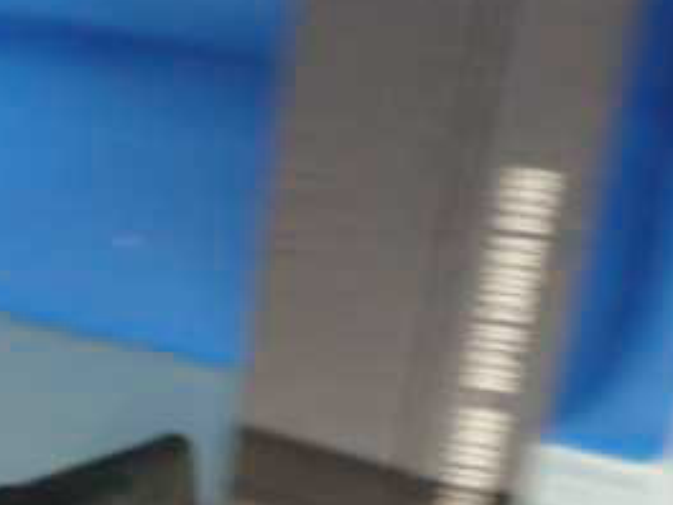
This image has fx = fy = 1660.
<question>Please report the distance between the lens and the spot at [14, 167]. Answer in mm.</question>
<answer>Roughly 372 mm</answer>
<question>depth of the spot at [184, 261]
Answer in mm.</question>
<answer>Roughly 370 mm</answer>
<question>Estimate the distance from the camera to the spot at [164, 128]. Answer in mm.</question>
<answer>Roughly 365 mm</answer>
<question>How far back from the lens is the spot at [294, 276] in mm?</question>
<answer>Roughly 272 mm</answer>
<question>Compute the depth of the spot at [396, 246] in camera coordinates. Answer in mm.</question>
<answer>Roughly 267 mm</answer>
